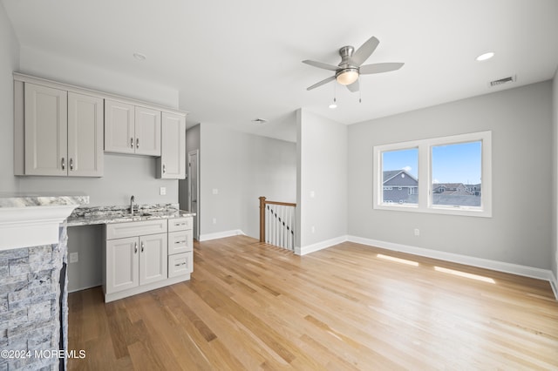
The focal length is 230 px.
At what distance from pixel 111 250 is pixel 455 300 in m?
3.90

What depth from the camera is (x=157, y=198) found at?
331cm

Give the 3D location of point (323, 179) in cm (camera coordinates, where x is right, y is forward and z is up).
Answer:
(92, 473, 12)

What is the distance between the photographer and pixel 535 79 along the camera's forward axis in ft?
10.1

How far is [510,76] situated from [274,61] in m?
3.10

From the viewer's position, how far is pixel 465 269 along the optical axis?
138 inches

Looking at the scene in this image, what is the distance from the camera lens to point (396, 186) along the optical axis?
4.66 metres

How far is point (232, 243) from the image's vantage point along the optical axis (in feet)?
16.5

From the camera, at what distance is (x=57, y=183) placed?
2566mm

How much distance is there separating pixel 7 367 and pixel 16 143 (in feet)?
7.81

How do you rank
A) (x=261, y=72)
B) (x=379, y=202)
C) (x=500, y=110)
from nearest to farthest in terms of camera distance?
(x=261, y=72), (x=500, y=110), (x=379, y=202)

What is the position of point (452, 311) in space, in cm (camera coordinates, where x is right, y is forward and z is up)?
(181, 236, -131)

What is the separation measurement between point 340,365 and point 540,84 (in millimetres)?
4467

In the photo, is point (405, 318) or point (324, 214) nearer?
point (405, 318)

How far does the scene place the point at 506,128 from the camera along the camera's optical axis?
342cm

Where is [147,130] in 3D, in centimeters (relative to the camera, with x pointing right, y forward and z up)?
(-174, 301, 74)

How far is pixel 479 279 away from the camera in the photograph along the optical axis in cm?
314

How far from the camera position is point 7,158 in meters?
2.03

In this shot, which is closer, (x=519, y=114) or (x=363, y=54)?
(x=363, y=54)

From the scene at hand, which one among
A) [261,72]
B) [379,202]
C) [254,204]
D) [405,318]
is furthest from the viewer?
[254,204]

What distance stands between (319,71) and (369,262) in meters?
3.07

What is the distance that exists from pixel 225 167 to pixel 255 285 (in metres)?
3.42

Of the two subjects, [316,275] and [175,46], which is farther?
[316,275]
